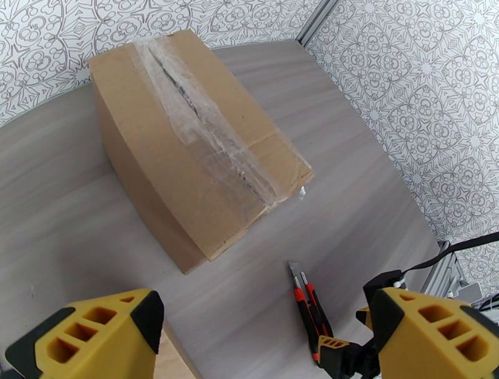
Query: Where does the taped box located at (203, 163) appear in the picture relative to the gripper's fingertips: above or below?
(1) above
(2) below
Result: 1
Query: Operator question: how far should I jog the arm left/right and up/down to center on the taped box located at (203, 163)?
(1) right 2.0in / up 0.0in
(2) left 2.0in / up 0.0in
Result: 2
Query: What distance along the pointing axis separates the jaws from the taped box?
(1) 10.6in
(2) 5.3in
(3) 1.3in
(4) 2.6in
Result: 2
